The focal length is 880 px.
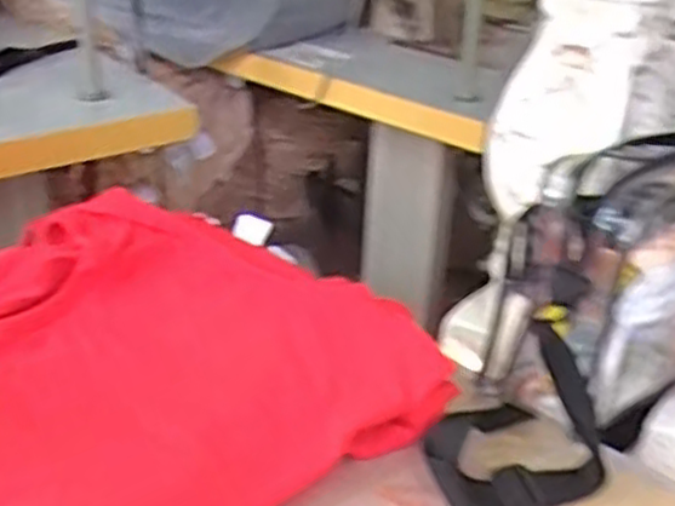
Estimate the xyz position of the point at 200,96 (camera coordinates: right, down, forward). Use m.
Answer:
(-0.201, -0.231, 1.292)

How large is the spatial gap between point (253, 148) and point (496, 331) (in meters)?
0.802

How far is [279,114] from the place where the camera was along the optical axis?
139.9 centimetres

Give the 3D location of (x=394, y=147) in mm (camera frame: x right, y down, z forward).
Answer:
(74, -138, 1139)

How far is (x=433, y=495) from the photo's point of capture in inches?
23.07

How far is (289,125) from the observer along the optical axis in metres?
1.435

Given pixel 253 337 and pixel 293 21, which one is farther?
pixel 293 21

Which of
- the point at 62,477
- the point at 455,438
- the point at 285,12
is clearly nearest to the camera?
the point at 62,477

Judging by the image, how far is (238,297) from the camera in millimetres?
699

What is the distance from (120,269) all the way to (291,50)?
21.51 inches

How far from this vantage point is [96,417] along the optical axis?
592mm

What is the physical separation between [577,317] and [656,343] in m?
0.055

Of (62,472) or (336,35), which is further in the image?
(336,35)

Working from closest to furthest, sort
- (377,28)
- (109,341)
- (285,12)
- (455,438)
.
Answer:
1. (455,438)
2. (109,341)
3. (285,12)
4. (377,28)

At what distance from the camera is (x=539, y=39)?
693 millimetres

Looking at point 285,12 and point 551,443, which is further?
point 285,12

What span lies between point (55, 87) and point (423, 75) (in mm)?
505

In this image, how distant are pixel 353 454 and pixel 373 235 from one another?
0.690 m

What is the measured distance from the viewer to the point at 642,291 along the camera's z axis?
0.612 metres

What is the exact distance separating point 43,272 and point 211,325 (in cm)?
15.7

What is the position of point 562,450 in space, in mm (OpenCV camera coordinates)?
(162, 142, 628)

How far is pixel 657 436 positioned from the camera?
27.45 inches

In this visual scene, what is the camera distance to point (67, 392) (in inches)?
24.29
